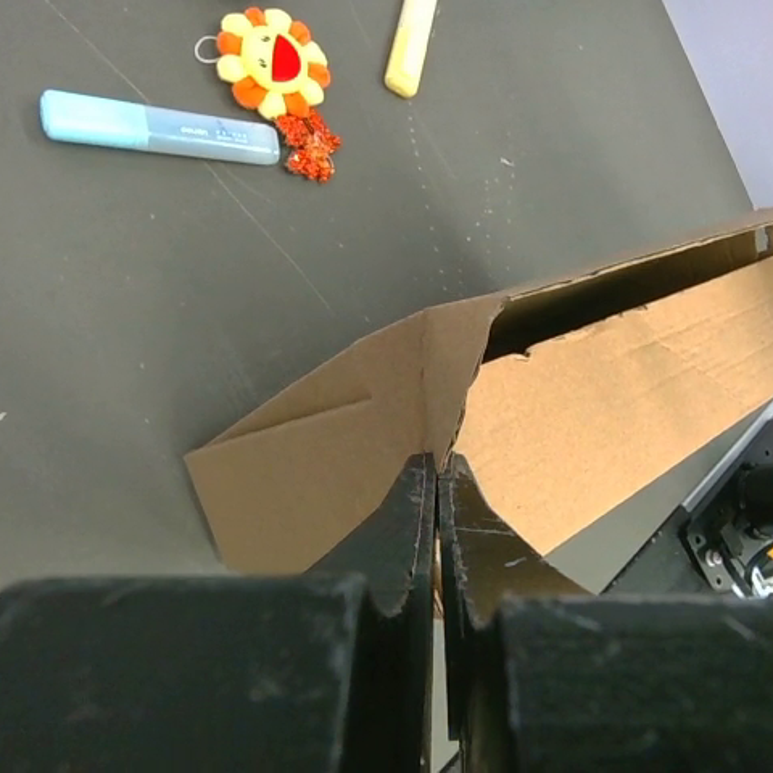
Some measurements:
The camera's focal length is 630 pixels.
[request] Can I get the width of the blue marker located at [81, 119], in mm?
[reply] ~23 millimetres
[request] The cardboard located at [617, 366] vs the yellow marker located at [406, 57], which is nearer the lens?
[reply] The cardboard
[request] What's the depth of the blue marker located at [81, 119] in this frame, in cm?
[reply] ~30.1 centimetres
